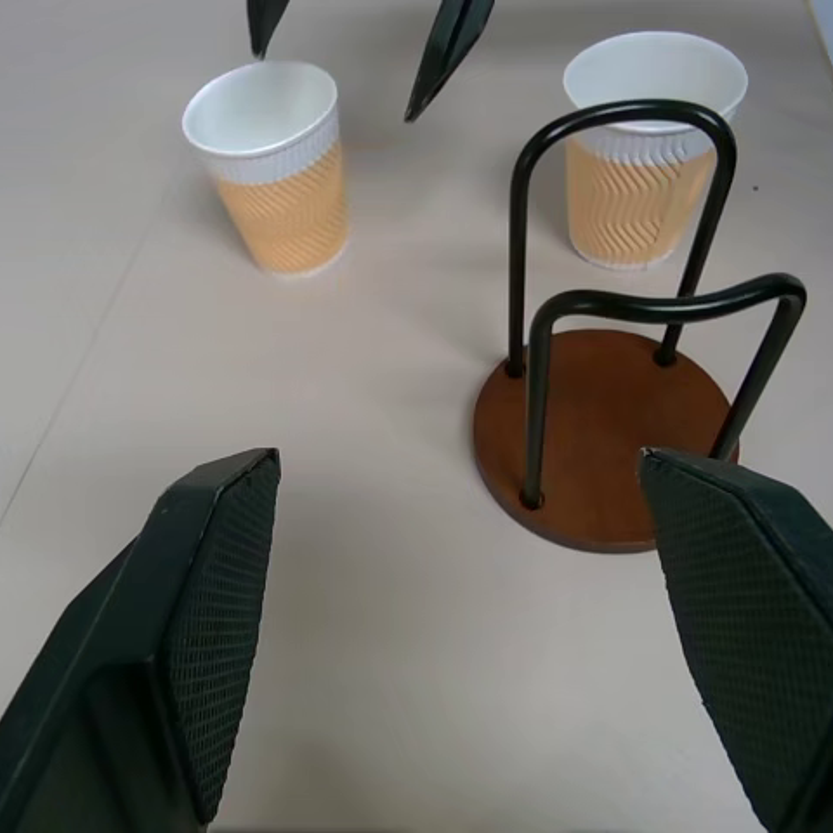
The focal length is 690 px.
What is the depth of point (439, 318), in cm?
33.5
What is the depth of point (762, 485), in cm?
7.9
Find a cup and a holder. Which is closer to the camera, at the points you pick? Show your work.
Cup: at (262, 122), depth ≈ 33.8 cm
Holder: at (620, 394), depth ≈ 28.7 cm
Compare the depths: 28.7 < 33.8
Closer to the camera: holder
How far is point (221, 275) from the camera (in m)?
0.377
